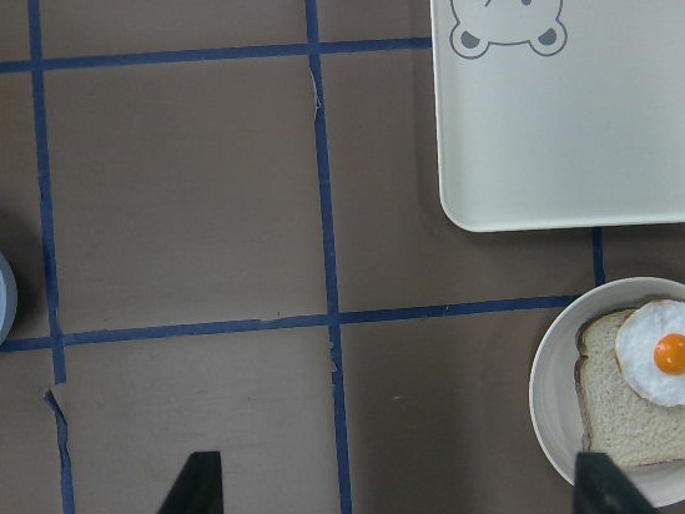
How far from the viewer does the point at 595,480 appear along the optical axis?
132 mm

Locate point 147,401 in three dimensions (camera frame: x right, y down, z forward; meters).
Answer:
(-0.170, 0.126, 0.507)

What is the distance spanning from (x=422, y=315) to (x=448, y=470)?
14.1cm

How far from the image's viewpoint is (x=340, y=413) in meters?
0.511

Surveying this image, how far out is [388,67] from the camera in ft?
1.683

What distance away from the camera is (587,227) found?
51.5 cm

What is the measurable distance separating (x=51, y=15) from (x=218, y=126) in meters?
0.173

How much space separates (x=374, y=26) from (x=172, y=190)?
0.229 meters

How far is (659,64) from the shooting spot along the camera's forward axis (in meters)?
0.518

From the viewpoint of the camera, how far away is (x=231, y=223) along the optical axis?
1.670 feet

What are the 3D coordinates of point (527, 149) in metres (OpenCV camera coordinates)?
(0.165, -0.096, 0.515)

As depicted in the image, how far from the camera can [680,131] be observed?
519 mm

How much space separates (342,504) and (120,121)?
389 millimetres

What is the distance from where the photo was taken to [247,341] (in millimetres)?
509

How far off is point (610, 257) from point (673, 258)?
5.8cm

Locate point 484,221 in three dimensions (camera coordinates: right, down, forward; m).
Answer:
(0.126, -0.032, 0.513)

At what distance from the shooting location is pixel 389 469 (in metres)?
0.512

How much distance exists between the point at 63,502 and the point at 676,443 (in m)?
0.536
